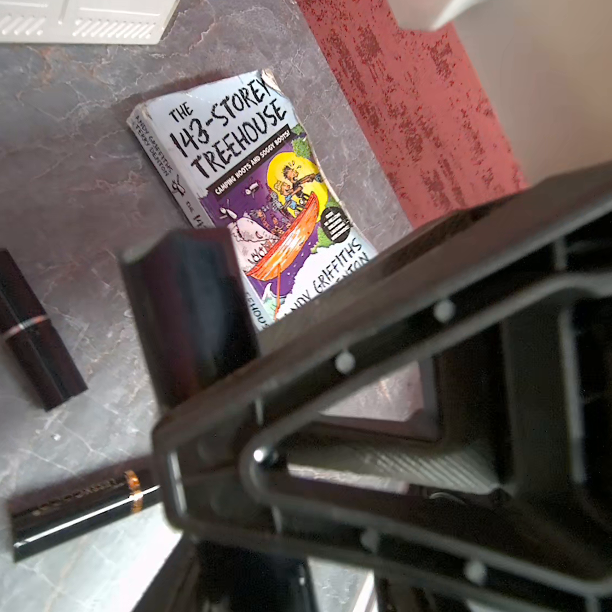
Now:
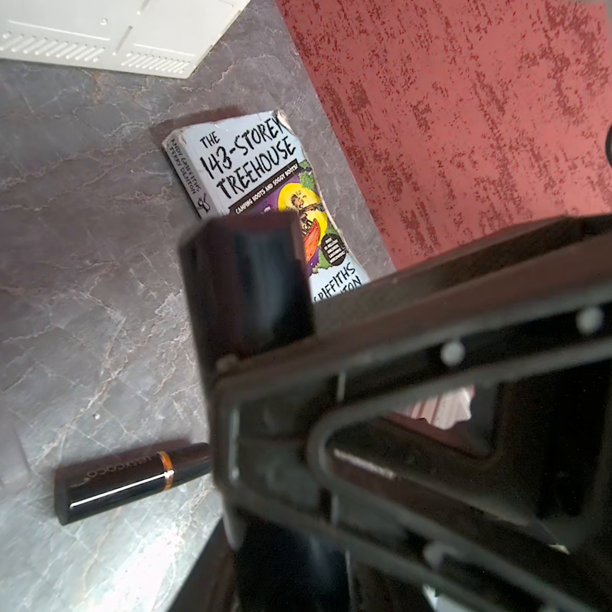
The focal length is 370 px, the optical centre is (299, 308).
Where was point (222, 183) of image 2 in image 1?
[198, 161]
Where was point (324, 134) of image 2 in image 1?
[329, 93]
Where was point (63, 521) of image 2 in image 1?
[16, 558]
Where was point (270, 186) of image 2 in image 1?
[256, 159]
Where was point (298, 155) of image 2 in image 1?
[289, 120]
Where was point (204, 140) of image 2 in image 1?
[174, 114]
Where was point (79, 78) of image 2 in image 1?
[23, 56]
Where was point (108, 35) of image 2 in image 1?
[44, 1]
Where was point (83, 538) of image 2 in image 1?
[44, 571]
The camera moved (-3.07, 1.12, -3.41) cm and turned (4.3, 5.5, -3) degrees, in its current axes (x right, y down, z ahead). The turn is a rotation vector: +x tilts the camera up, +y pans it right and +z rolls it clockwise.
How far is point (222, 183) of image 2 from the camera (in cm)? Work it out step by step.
In image 1: (198, 161)
Lens distortion: small, but non-square pixels can throw off triangulation
Depth ~ 29.6 cm
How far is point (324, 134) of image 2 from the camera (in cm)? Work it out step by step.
In image 1: (329, 93)
Lens distortion: small, but non-square pixels can throw off triangulation
Depth ~ 52.0 cm
